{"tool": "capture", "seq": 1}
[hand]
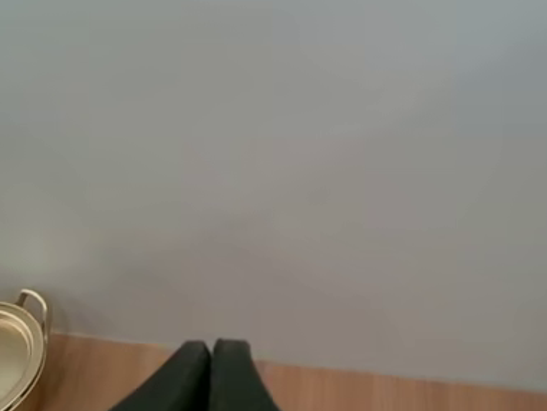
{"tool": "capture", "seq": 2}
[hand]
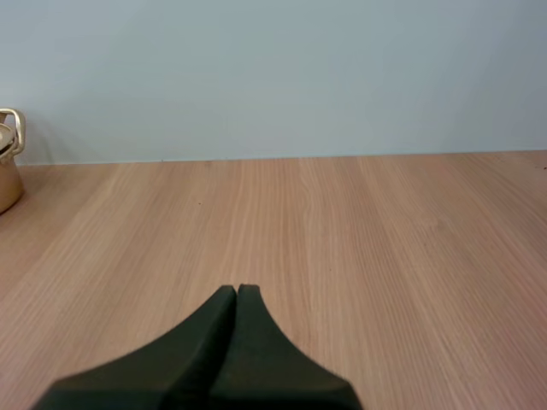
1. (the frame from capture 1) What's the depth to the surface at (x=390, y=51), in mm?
Approx. 396 mm
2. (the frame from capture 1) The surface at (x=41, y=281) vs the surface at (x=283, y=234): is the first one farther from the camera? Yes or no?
Yes
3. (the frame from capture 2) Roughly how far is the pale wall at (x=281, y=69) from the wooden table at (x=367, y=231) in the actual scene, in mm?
Approx. 228 mm
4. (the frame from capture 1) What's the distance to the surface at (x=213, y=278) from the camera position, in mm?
Approx. 580 mm
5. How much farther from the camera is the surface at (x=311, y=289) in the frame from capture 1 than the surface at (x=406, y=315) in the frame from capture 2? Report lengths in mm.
310 mm
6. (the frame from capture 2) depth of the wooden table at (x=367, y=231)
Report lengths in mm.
Approx. 342 mm
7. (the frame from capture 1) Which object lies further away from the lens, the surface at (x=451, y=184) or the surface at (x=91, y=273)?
The surface at (x=91, y=273)
